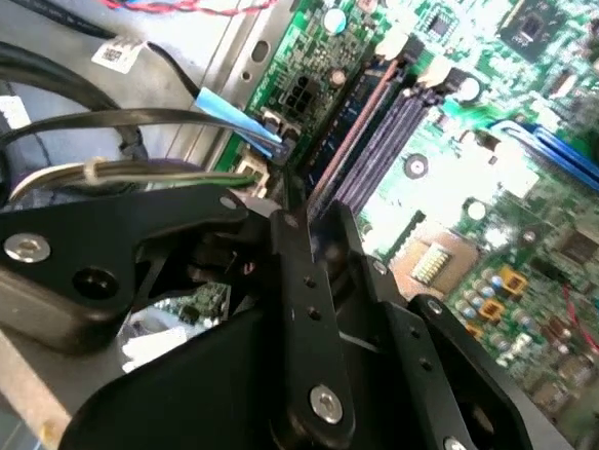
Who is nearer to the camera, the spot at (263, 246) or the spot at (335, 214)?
The spot at (263, 246), I think.
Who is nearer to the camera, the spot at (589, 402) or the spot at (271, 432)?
The spot at (271, 432), I think.
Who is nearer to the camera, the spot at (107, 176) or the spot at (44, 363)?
The spot at (44, 363), I think.
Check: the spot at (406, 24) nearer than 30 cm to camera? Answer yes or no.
yes
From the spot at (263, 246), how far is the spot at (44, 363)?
Just about 5.9 cm.
